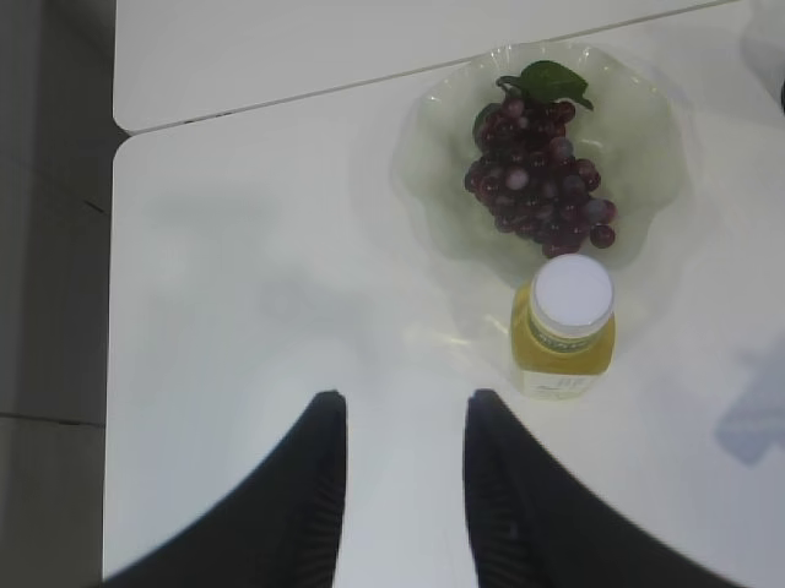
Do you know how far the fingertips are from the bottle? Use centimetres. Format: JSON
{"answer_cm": 19.9}

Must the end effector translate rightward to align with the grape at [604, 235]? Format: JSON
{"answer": true}

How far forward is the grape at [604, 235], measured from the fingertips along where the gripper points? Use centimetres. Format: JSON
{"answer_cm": 34.8}

